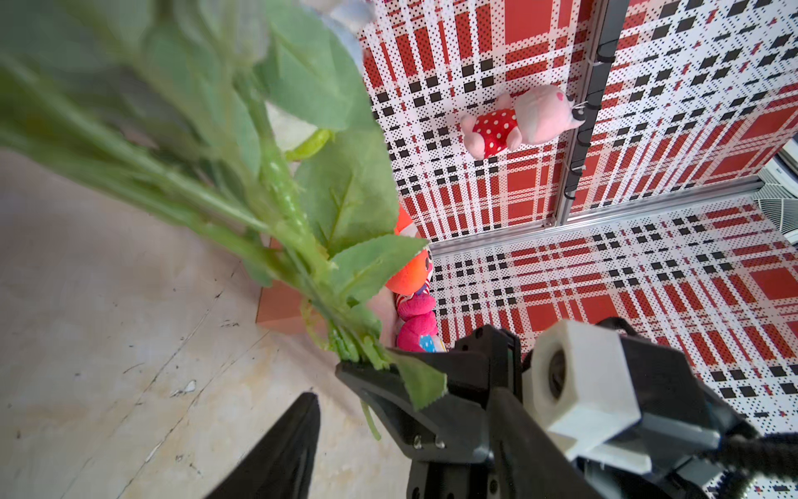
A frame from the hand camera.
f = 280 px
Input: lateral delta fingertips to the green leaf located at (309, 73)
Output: 0.02 m left
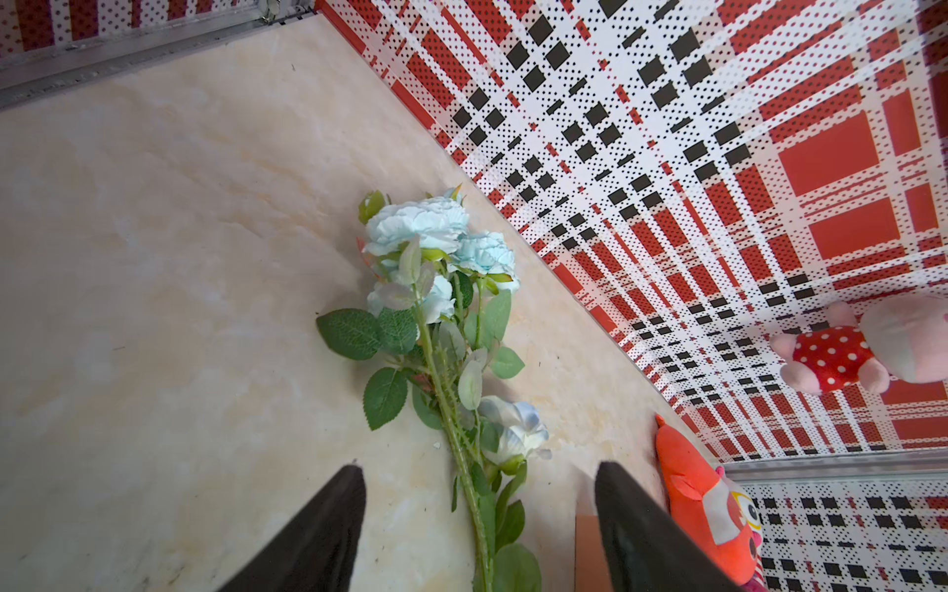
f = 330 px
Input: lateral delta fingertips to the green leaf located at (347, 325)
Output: 0.10 m left
